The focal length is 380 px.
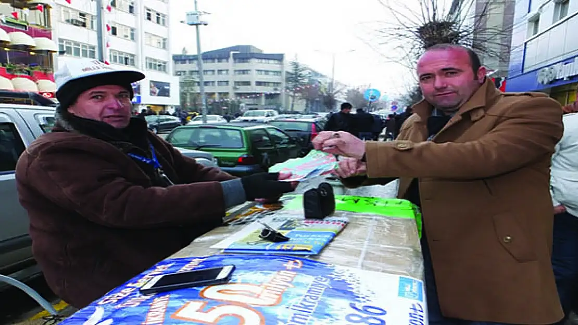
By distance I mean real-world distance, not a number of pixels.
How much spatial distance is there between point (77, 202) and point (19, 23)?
29.4m

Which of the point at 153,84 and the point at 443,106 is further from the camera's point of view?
the point at 153,84

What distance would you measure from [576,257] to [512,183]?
1.71 meters

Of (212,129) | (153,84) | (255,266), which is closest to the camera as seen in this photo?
(255,266)

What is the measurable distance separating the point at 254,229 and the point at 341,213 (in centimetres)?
53

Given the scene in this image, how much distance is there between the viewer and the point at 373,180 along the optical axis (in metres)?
2.40

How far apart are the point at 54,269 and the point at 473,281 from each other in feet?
6.32

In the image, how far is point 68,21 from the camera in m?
35.4

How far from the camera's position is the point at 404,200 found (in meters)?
2.27

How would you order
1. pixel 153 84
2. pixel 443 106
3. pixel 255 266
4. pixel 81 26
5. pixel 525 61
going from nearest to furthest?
1. pixel 255 266
2. pixel 443 106
3. pixel 525 61
4. pixel 81 26
5. pixel 153 84

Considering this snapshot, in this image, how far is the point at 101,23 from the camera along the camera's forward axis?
16.4m

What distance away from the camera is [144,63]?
45.8 metres

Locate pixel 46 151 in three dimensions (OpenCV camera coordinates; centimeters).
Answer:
(-99, -5, 154)

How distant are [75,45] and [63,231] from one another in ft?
136

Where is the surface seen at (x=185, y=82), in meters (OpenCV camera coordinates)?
(-20.34, -15.70, 74.00)

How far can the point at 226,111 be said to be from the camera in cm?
6788

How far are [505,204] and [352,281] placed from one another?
110cm

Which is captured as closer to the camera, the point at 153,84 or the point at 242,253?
the point at 242,253

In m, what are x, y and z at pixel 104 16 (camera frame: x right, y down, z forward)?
(-8.70, -6.89, 17.81)

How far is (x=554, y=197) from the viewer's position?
289 cm

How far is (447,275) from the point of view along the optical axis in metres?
1.92

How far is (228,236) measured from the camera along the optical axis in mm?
1593

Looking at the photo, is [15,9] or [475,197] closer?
[475,197]
